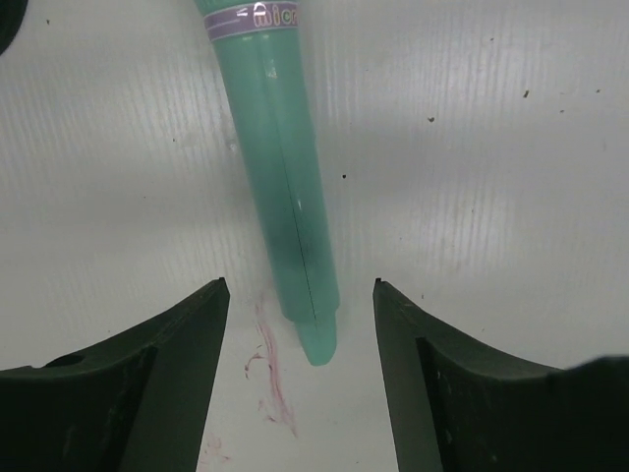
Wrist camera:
[request] What's the range from the camera to the spot at (476, 137)? Write numbers in words.
[reply] Eight inches.
[request] What is the distance between the camera and the spot at (425, 321)? Write numbers in words.
[reply] Four inches.
[request] What's the depth of the spot at (568, 295) in this frame? Write numbers in words.
[reply] Nine inches.
[request] Hey, which is nearer the camera, the spot at (96, 424) or the spot at (277, 33)?
[reply] The spot at (96, 424).
[request] In this picture, how far from the camera is the spot at (469, 68)? Write numbers in words.
[reply] Seven inches.
[request] If I drew a straight line from the spot at (568, 295) to the spot at (425, 321), how long would it be? Write numbers in words.
[reply] Seven inches.
